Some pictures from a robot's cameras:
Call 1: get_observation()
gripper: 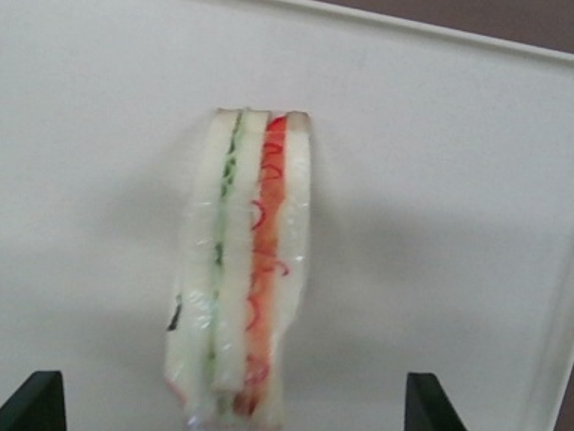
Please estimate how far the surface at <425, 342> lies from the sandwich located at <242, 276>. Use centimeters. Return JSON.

{"estimate_cm": 13.5}

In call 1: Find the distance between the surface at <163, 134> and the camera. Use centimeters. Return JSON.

{"estimate_cm": 28.3}

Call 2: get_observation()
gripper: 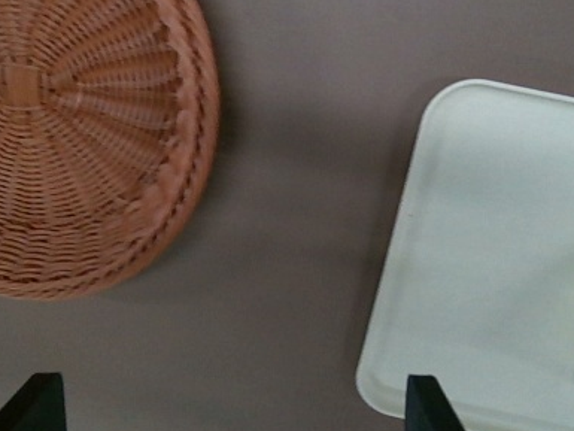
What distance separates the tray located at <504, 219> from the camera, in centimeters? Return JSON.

{"estimate_cm": 40.7}

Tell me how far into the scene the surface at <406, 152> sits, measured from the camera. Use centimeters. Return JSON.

{"estimate_cm": 40.0}

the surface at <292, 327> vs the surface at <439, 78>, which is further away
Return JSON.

{"estimate": "surface at <292, 327>"}

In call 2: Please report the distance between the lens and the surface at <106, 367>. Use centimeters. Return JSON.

{"estimate_cm": 49.2}

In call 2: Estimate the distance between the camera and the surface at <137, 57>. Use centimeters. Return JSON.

{"estimate_cm": 38.5}

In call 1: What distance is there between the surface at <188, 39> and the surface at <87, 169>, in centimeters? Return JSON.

{"estimate_cm": 8.1}

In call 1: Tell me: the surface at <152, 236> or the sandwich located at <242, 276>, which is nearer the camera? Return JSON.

{"estimate": "sandwich located at <242, 276>"}

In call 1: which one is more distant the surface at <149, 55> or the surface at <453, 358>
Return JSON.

{"estimate": "surface at <453, 358>"}

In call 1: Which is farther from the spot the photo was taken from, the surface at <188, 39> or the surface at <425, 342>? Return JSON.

{"estimate": "surface at <425, 342>"}

